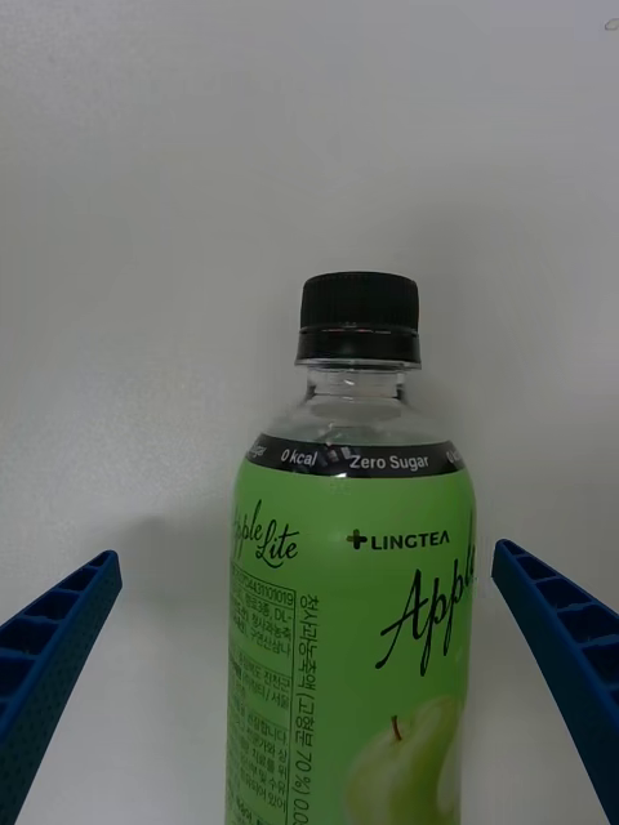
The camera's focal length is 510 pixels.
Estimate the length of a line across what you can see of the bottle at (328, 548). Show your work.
Real span ≈ 5.8 cm
Opposite edges: (231, 547), (475, 551)
Span in pixels = √((475 − 231)² + (551 − 547)²) = 244 px
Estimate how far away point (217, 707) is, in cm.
16.7
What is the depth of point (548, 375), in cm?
17.4
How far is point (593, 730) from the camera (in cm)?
9.2
